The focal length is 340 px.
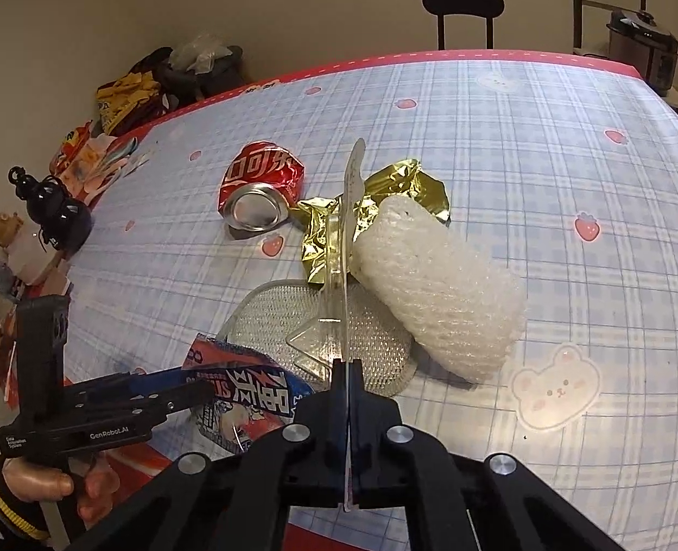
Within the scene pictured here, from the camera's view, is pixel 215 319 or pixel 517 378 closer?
pixel 517 378

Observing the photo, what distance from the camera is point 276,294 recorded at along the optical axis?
0.904 feet

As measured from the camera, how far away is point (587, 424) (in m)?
0.16

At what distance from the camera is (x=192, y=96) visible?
3.495 feet

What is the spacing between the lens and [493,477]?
5.9 centimetres

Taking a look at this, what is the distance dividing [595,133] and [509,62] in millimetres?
200

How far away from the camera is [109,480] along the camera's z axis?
176 millimetres

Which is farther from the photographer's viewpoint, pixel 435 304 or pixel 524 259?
pixel 524 259

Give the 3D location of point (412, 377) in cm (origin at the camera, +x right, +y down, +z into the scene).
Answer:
(5.1, 7.1, 22.1)

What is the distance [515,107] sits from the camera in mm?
326

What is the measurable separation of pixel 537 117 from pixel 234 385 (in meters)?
0.41

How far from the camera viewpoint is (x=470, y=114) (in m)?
0.34

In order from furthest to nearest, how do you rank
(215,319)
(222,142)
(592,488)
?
(222,142)
(215,319)
(592,488)

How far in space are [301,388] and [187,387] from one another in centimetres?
9.1

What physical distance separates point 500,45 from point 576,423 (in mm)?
1409

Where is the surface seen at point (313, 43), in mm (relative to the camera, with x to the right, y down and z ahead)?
(-104, -929, 1100)

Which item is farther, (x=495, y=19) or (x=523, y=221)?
(x=495, y=19)

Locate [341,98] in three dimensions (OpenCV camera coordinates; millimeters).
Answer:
(3, -261, 444)

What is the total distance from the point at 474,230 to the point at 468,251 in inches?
3.01

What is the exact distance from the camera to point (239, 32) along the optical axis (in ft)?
3.48

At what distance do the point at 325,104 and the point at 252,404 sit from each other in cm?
41.6

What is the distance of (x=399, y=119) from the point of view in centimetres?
37.4

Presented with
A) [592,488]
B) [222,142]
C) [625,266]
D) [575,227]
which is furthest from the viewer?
[222,142]
